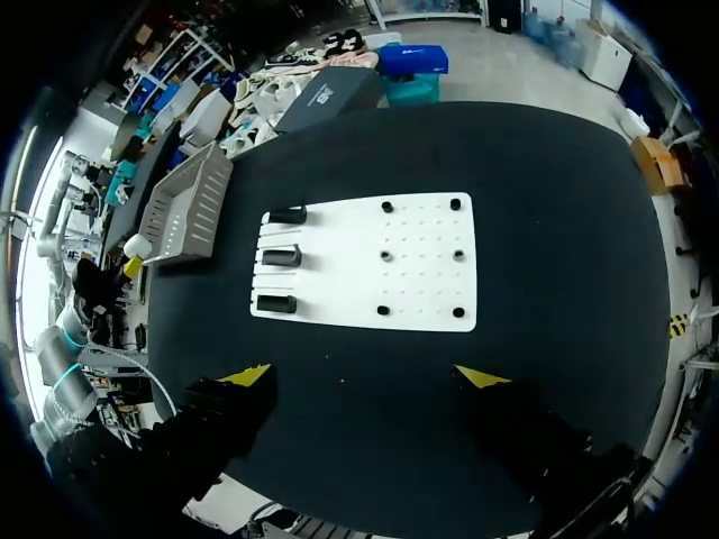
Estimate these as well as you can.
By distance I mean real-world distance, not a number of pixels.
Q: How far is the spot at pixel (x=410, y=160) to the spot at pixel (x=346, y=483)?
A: Around 461 mm.
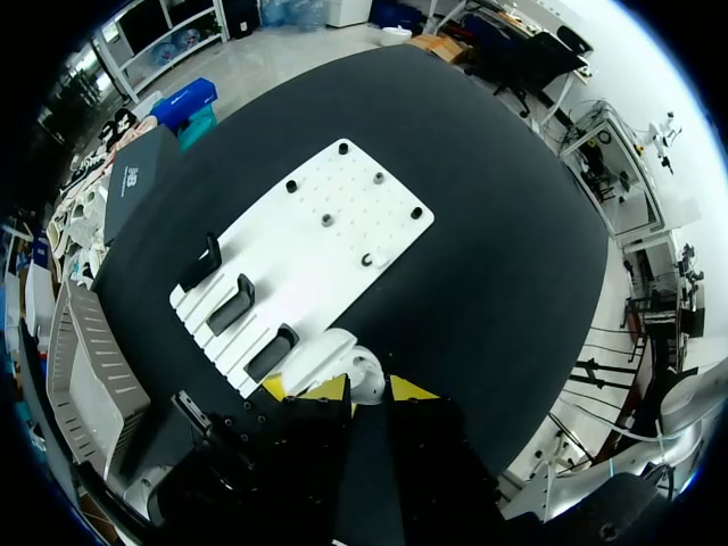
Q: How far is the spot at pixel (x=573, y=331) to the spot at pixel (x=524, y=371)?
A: Around 140 mm.
